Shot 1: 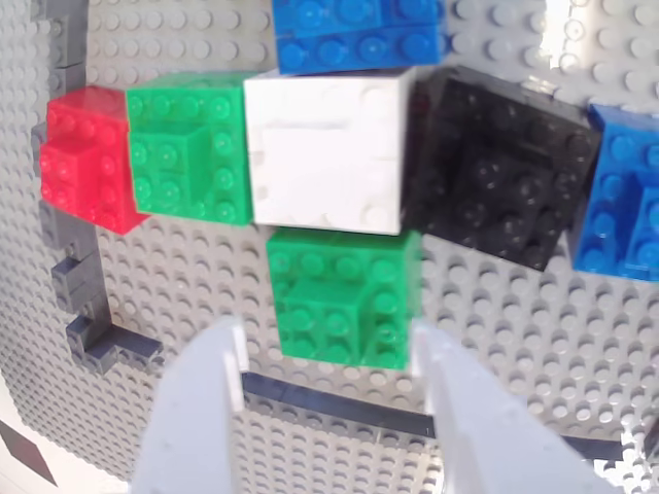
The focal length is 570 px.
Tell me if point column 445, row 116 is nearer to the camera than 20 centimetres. Yes.
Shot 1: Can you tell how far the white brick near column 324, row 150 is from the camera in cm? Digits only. 11
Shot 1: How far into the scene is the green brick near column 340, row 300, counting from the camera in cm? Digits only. 12
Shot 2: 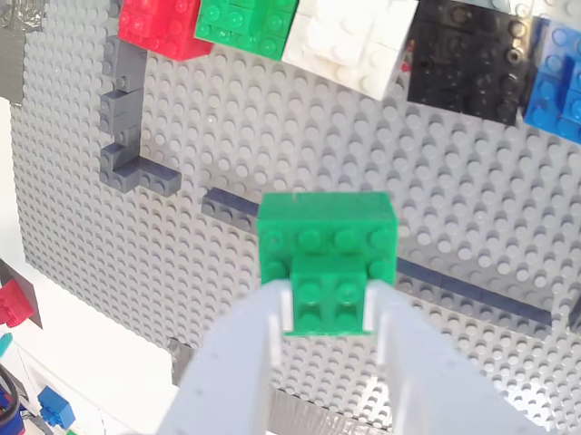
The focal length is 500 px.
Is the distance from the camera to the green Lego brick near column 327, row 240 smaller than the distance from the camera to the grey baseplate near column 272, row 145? Yes.
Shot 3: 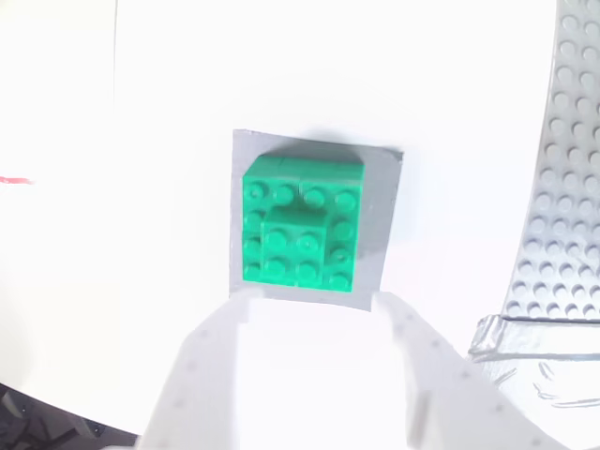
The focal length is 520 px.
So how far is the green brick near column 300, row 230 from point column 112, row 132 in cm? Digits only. 7
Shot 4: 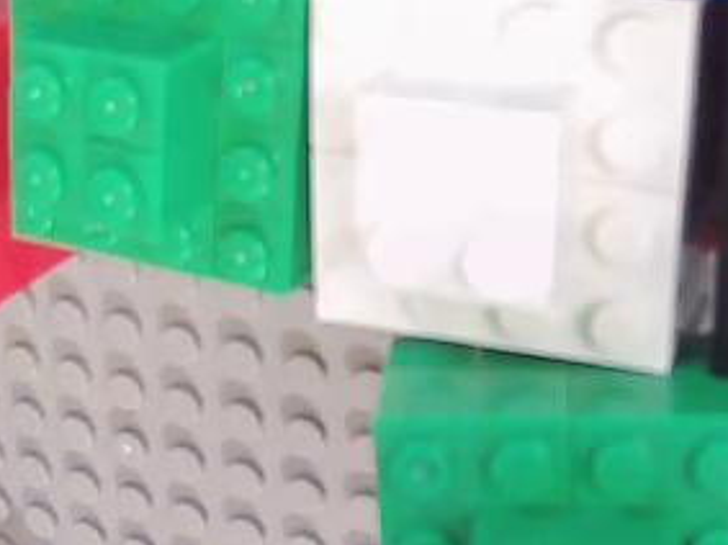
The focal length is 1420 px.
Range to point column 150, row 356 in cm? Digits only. 17
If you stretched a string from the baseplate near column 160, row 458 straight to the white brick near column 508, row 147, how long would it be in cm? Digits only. 8
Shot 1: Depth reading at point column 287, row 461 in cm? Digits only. 19
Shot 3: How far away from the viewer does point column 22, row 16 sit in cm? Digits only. 14
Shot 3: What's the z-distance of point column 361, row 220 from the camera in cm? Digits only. 16
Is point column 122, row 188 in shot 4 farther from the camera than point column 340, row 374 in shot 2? No.
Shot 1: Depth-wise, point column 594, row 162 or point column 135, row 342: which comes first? point column 594, row 162
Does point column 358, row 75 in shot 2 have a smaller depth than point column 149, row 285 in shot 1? Yes.
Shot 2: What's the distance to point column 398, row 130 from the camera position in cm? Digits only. 16
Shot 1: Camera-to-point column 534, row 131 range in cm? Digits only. 10
